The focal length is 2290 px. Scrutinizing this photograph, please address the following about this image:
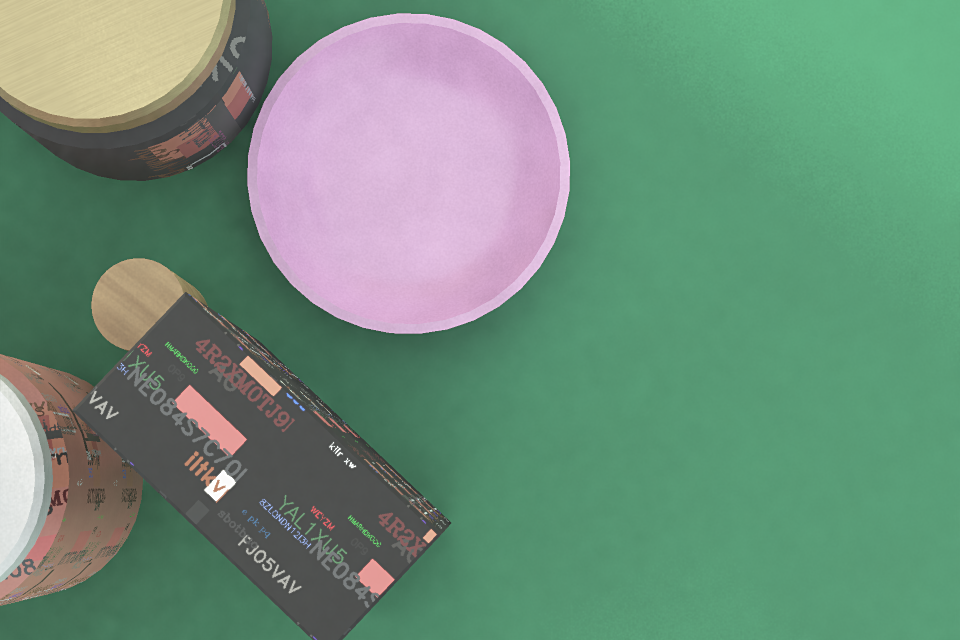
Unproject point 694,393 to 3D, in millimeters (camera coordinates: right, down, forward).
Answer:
(68, 23, 721)

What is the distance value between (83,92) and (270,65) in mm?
101

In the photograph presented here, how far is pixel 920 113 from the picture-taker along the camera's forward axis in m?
0.728

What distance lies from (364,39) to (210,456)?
0.701 ft

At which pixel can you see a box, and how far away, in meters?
[262,468], 0.539 meters

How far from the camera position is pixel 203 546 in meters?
0.718

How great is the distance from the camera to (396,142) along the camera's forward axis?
72.3 centimetres

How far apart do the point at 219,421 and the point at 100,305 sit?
0.438ft

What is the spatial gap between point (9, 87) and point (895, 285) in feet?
0.925

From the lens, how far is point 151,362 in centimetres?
54.1

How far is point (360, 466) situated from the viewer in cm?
53.9

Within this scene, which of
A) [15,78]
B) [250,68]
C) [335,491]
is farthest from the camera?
[250,68]

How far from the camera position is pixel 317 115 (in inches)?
28.38

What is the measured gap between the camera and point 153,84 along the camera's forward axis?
63.4 centimetres

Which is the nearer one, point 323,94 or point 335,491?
point 335,491

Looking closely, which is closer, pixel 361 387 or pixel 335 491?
pixel 335 491

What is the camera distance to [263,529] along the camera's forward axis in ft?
1.765

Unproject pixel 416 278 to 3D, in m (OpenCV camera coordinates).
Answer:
(-0.020, -0.013, 0.719)
